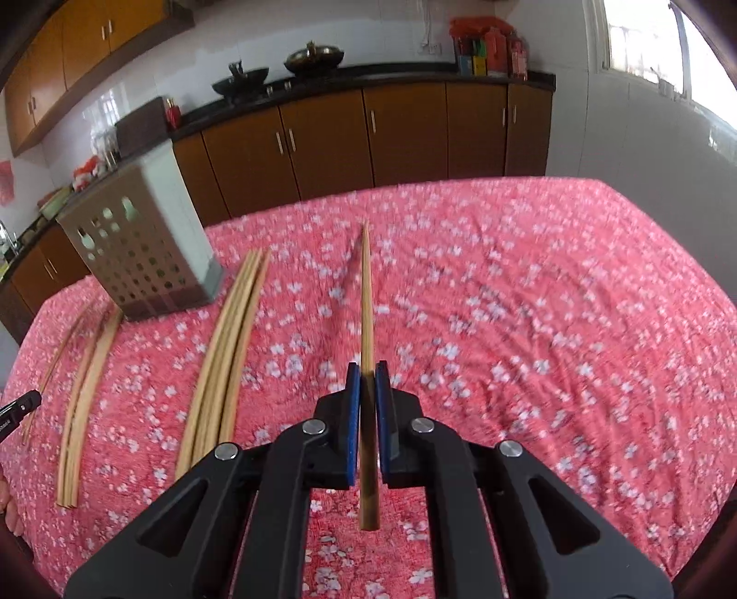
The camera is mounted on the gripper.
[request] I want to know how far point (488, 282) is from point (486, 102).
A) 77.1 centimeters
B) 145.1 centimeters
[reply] B
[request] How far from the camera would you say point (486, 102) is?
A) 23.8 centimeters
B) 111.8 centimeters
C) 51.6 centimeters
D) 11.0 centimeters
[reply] B
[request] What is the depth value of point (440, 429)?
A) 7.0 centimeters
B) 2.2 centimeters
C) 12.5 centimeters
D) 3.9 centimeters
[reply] A
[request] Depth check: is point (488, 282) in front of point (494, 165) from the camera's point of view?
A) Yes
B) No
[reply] A
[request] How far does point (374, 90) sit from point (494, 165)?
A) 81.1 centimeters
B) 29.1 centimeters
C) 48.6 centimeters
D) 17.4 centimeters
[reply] A
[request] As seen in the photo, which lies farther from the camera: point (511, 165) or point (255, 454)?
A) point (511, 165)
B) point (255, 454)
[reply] A
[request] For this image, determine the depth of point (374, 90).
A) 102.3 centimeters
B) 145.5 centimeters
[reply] A
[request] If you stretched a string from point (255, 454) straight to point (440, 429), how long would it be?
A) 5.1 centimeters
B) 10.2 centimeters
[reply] A
